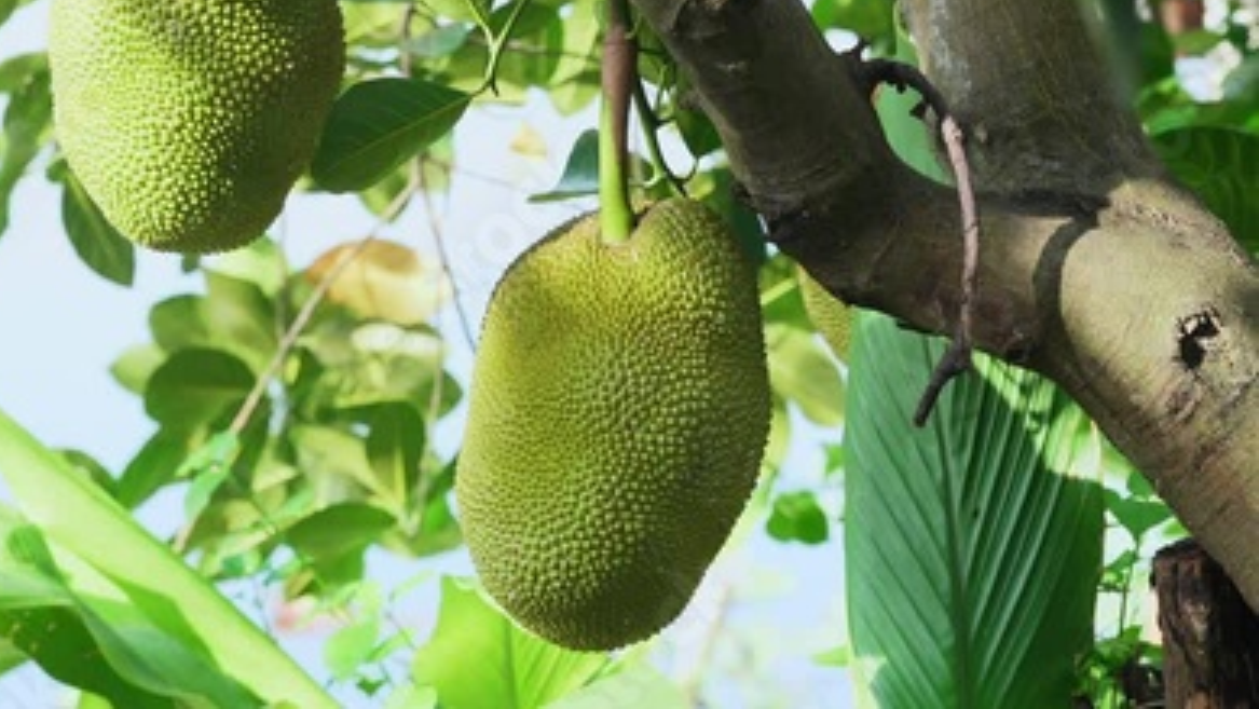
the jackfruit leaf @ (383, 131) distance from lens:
2670mm
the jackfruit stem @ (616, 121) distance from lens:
2496mm
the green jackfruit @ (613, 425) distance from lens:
2450mm
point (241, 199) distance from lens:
2597mm
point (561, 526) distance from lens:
2460mm
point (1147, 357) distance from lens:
2095mm
